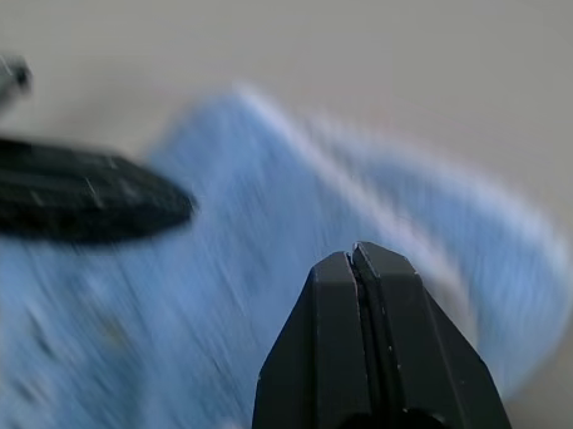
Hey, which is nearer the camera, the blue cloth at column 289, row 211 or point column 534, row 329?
The closer one is point column 534, row 329.
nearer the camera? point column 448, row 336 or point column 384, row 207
The closer one is point column 448, row 336.
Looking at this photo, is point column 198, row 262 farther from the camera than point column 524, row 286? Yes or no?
yes
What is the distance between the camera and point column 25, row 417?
The depth is 12.3 centimetres.
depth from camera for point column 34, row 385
Point column 34, row 385 sits about 12.9 centimetres away.
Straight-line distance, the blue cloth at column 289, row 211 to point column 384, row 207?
That's roughly 2.7 centimetres.
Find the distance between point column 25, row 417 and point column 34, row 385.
~0.8 centimetres
